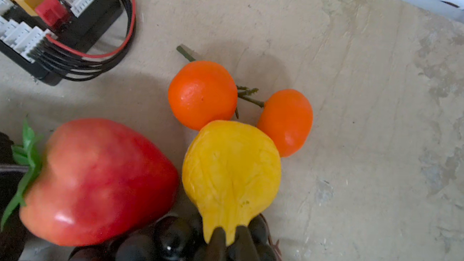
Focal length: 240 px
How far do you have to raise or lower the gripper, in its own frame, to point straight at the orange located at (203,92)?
up 1.2 inches
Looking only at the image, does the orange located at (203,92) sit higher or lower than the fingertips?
higher
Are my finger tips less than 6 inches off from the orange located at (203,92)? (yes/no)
yes
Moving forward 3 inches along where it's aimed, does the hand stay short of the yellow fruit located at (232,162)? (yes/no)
no
